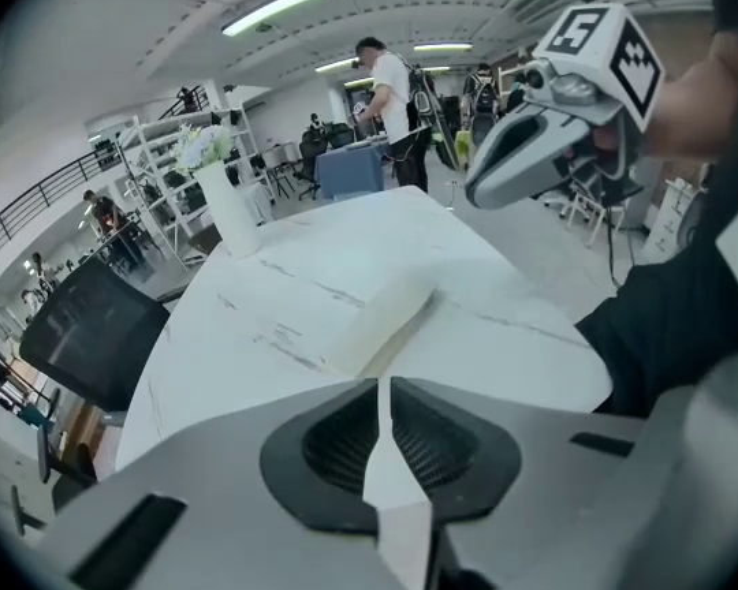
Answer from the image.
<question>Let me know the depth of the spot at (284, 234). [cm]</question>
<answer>54.1cm</answer>
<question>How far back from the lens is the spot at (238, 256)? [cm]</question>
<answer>49.3cm</answer>
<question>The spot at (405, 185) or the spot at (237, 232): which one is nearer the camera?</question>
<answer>the spot at (237, 232)</answer>
